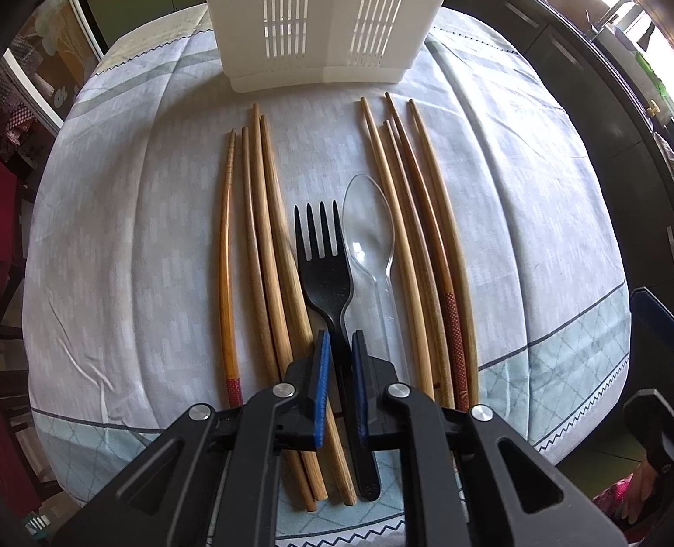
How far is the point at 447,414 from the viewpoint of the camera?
0.239 feet

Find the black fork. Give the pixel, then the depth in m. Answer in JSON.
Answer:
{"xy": [325, 267], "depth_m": 0.135}

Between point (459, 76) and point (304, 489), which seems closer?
point (304, 489)

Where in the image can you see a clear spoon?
[370, 236]

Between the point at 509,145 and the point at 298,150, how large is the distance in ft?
0.573

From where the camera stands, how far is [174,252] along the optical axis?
0.425ft

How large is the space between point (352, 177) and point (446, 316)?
0.313ft

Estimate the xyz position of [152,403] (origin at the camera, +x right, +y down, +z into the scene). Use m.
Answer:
(-0.104, 0.073, 0.112)

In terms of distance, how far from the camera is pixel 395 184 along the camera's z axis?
151mm

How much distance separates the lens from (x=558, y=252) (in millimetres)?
162

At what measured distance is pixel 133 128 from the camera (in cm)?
14.0

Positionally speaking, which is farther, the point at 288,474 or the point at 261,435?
the point at 288,474

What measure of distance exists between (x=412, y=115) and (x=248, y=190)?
0.416 ft

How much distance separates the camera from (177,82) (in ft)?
0.497

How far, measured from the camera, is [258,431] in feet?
0.202

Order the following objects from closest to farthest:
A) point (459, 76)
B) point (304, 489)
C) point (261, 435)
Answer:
point (261, 435) → point (304, 489) → point (459, 76)

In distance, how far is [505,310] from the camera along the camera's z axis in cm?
14.6

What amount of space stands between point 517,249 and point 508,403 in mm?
105

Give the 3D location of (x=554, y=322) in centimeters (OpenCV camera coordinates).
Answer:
(16.2, 3.7, 15.0)

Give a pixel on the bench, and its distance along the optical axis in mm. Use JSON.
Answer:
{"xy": [537, 231], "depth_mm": 161}
